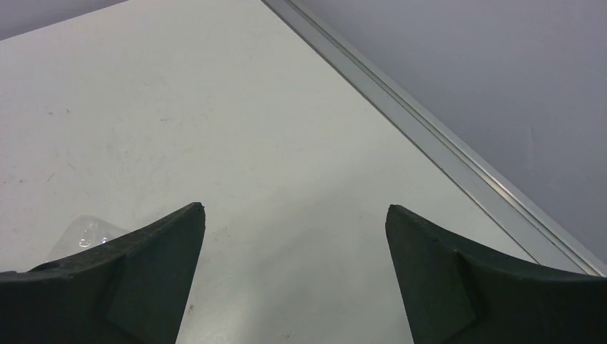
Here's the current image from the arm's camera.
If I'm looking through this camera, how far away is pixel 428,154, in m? 0.29 m
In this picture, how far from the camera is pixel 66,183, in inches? 11 in
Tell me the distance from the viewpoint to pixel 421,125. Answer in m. 0.31 m
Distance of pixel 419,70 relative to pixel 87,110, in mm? 352 mm
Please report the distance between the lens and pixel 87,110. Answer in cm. 32 cm
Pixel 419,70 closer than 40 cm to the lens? yes
